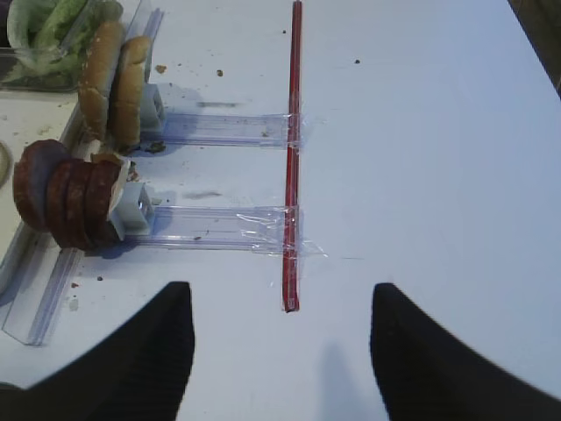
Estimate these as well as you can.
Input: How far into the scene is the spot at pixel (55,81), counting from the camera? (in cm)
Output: 41.6
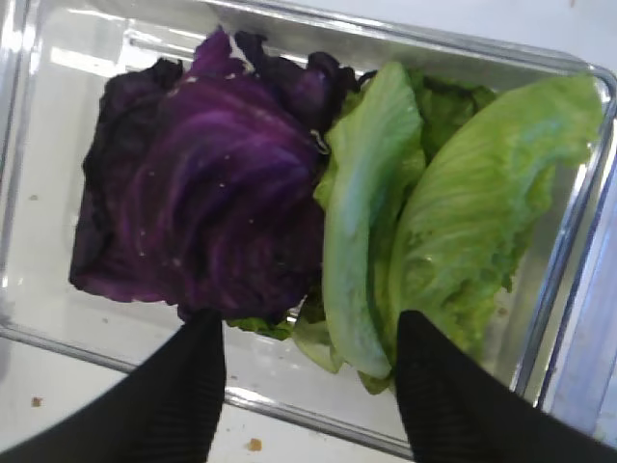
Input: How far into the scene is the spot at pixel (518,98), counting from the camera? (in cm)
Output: 14.7
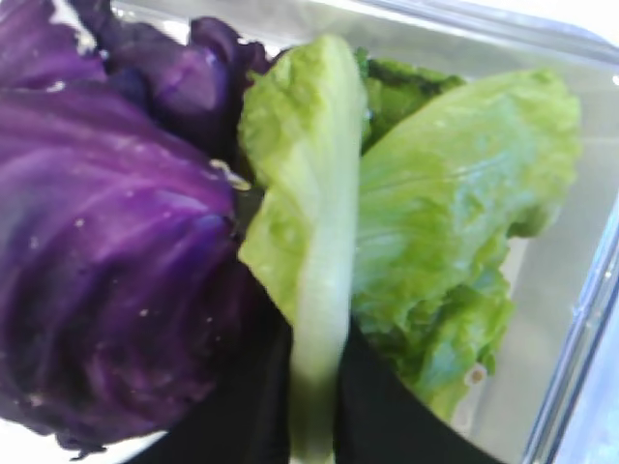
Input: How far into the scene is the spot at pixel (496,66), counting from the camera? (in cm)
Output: 13.2
